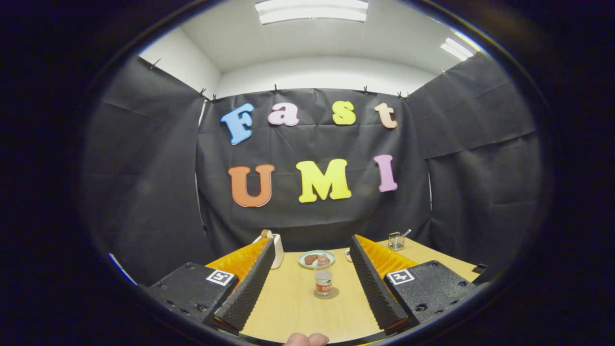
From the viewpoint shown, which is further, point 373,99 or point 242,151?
point 373,99

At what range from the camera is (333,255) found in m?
0.765

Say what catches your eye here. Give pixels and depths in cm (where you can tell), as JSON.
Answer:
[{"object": "small glass", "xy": [396, 240]}, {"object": "white cup", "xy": [277, 250]}, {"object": "pale wooden counter", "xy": [298, 307]}, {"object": "round coaster", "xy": [327, 293], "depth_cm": 42.5}, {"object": "plate", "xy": [301, 261], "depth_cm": 72.5}]

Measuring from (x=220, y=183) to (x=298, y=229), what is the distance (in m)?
0.631

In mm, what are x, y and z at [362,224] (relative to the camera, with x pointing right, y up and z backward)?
(345, -355, -994)

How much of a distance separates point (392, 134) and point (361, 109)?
14.00 inches

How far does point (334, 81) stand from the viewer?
1.285 m

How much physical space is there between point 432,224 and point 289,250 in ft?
3.906

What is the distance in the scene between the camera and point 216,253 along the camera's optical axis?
88.4 cm

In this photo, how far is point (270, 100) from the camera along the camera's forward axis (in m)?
1.127

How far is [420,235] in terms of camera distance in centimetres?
102.8

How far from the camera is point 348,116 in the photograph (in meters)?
1.157

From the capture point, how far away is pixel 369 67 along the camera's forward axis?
4.484 feet

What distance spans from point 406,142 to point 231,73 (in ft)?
6.871

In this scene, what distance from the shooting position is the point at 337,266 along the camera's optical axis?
0.658 m

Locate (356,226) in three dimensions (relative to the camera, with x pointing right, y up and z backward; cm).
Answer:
(29.8, -36.5, -98.6)

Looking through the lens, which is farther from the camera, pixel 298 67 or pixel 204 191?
pixel 298 67

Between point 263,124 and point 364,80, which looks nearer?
point 263,124
